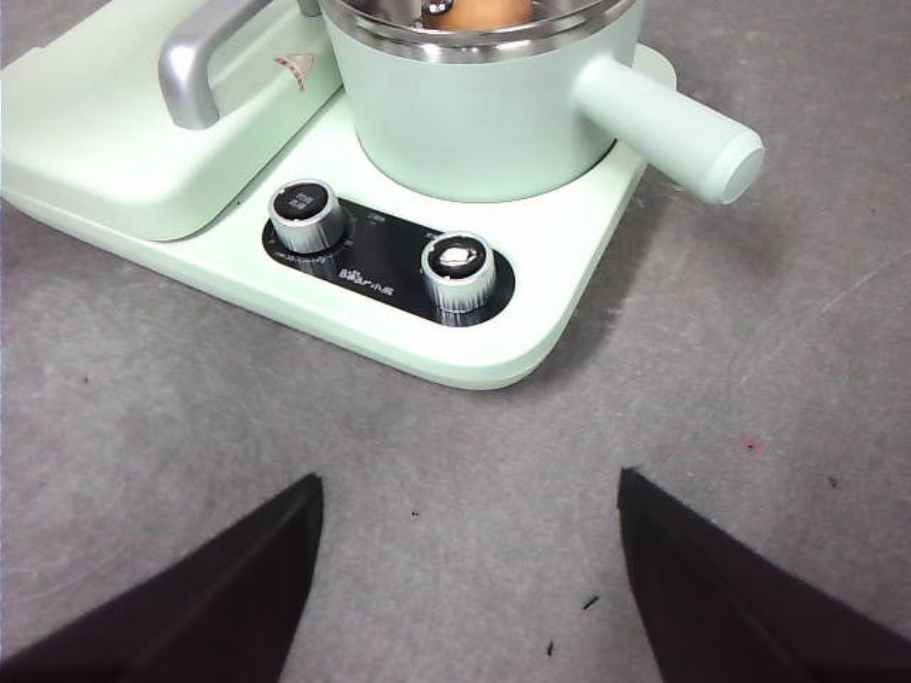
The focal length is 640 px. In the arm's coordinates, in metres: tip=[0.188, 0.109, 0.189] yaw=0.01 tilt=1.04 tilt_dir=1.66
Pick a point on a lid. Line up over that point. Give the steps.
Lid: pixel (385, 24)
Spot straight below the gripper: (520, 676)
Error right in the image ≈ -0.038 m
Error up in the image ≈ 0.215 m
Image right, in the arm's axes = (cos(yaw), sin(yaw)) = (cos(0.01), sin(0.01)) = (1.000, 0.010)
Image up, in the arm's axes = (-sin(yaw), cos(yaw)) = (-0.010, 1.000)
Move = error right · image right + error up · image up = -0.038 · (1.000, 0.010) + 0.215 · (-0.010, 1.000) = (-0.040, 0.215) m
Target = tip + move = (0.188, 0.109) + (-0.040, 0.215) = (0.148, 0.324) m
Length of the move = √((-0.040)² + 0.215²) = 0.219 m
Already lined up (within 0.02 m)? 0.219 ≥ 0.02, so no
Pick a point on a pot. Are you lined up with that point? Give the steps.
Pot: pixel (494, 114)
Spot straight below the gripper: (520, 676)
Error right in the image ≈ 0.004 m
Error up in the image ≈ 0.204 m
Image right, in the arm's axes = (cos(yaw), sin(yaw)) = (cos(0.01), sin(0.01)) = (1.000, 0.010)
Image up, in the arm's axes = (-sin(yaw), cos(yaw)) = (-0.010, 1.000)
Move = error right · image right + error up · image up = 0.004 · (1.000, 0.010) + 0.204 · (-0.010, 1.000) = (0.002, 0.204) m
Target = tip + move = (0.188, 0.109) + (0.002, 0.204) = (0.190, 0.313) m
Length of the move = √(0.002² + 0.204²) = 0.204 m
Lined up (within 0.02 m)? 0.204 ≥ 0.02, so no
